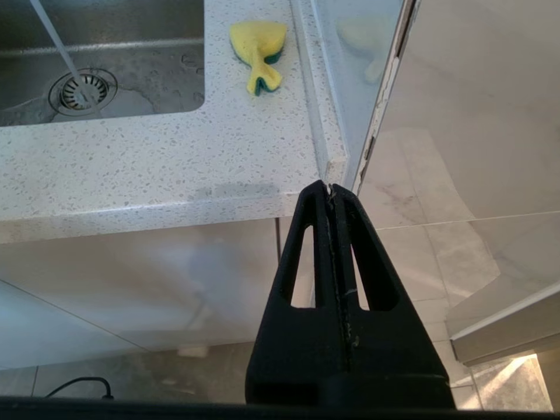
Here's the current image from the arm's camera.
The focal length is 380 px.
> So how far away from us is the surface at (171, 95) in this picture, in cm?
66.5 cm, roughly.
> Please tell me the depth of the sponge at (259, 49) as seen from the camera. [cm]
Approximately 37.4 cm.
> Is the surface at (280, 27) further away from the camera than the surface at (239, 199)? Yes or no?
Yes
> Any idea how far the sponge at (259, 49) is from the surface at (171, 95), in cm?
Estimated: 34.0 cm.
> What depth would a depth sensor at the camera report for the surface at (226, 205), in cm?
That's 31.8 cm.
